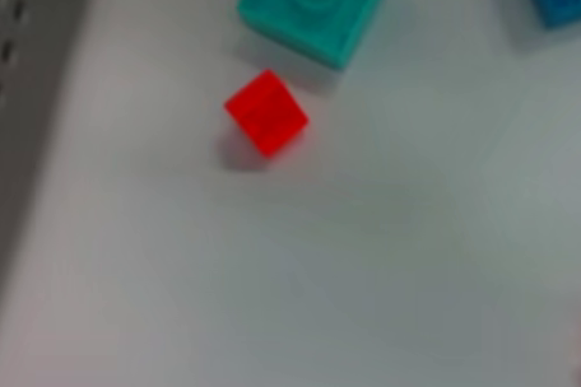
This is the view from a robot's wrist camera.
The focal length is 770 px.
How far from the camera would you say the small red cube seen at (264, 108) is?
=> 0.200 metres
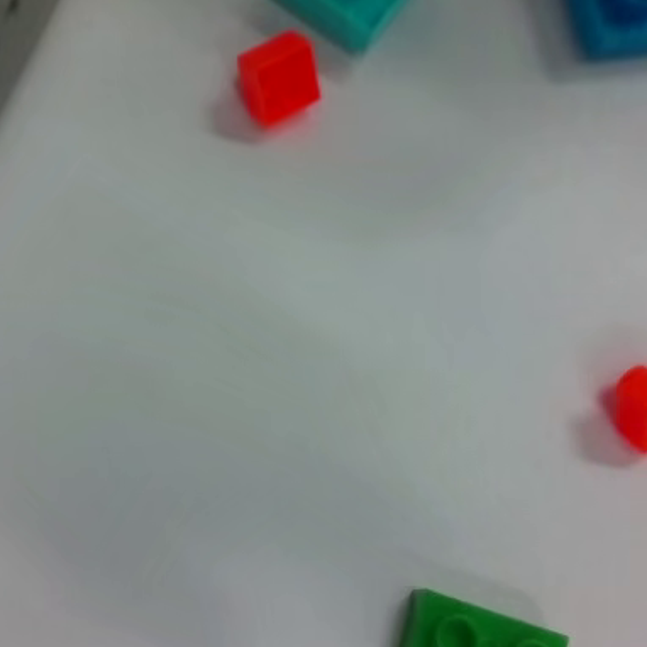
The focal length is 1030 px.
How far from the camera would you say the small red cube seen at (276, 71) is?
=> 0.241 metres
